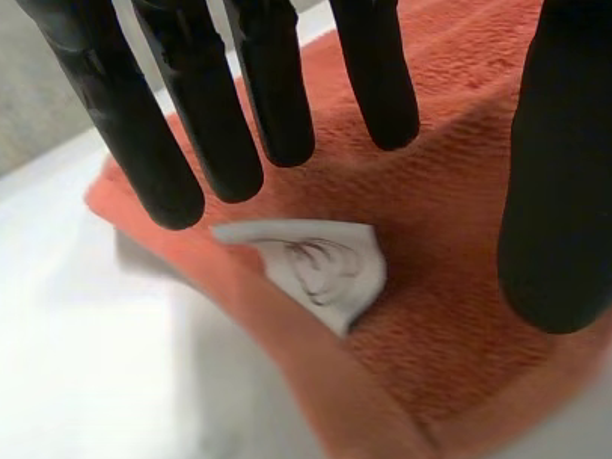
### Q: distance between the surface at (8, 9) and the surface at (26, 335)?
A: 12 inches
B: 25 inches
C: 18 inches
C

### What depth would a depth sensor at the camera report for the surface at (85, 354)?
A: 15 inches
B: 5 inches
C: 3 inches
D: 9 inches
D

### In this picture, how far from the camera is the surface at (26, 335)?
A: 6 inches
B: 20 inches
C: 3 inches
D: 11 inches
D

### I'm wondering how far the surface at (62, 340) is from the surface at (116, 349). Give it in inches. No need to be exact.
2 inches

